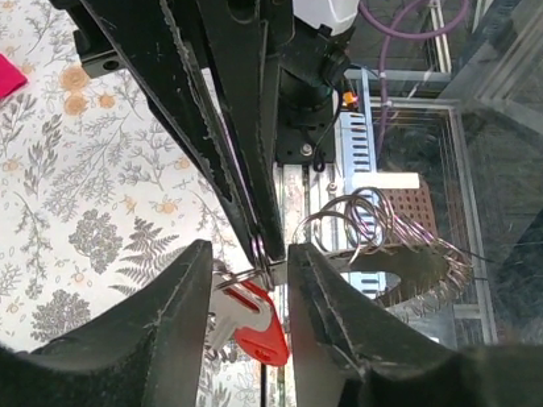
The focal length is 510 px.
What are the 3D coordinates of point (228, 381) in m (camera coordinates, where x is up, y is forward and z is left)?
(-0.178, 0.518, 0.043)

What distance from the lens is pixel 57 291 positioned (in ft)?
1.774

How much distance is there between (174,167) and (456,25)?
1.457ft

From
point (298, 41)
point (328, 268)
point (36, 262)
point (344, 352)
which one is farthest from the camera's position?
point (36, 262)

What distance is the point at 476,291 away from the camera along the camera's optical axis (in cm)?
56.8

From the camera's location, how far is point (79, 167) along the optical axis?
1.957 ft

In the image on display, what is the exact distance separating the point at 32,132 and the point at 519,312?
0.598m

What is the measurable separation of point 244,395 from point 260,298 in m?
0.376

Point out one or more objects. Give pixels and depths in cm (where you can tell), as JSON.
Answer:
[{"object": "red key", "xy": [262, 325], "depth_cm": 17.9}, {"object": "thin metal keyring", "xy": [245, 277]}]

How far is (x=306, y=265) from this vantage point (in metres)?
0.119

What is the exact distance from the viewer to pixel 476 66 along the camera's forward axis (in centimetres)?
69.1

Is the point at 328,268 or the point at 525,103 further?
the point at 525,103

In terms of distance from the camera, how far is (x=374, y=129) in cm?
64.2

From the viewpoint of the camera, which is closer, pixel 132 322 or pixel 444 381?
pixel 444 381

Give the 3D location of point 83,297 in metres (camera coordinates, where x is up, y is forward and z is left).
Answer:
(-0.099, 0.540, 0.199)

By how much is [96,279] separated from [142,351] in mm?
509

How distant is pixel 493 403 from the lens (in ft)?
0.105

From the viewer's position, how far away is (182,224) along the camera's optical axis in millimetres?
577
